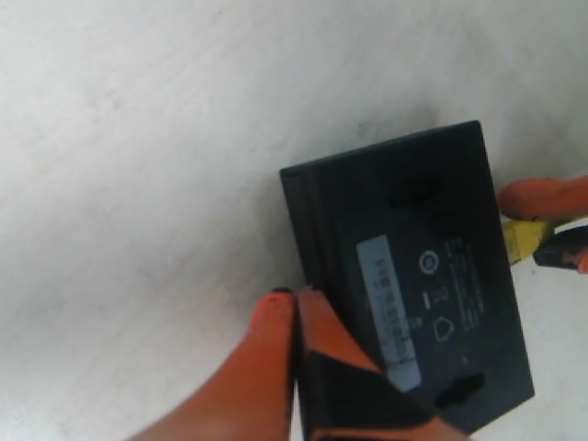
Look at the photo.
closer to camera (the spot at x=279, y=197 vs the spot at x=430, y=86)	the spot at x=279, y=197
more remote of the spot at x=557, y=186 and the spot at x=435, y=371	the spot at x=557, y=186
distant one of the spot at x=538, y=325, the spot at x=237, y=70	the spot at x=538, y=325
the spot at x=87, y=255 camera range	11.4 centimetres
